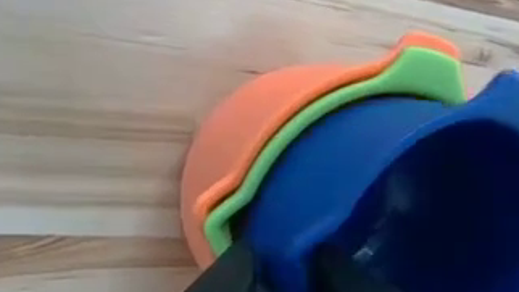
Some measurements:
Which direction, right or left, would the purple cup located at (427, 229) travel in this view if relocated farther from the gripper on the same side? right
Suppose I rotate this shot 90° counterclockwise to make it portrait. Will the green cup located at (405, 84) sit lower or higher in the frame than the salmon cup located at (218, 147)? higher
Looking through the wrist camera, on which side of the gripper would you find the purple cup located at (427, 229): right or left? right
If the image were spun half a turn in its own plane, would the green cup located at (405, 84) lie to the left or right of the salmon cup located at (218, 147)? left
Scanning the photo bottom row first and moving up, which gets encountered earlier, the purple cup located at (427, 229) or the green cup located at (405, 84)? the purple cup
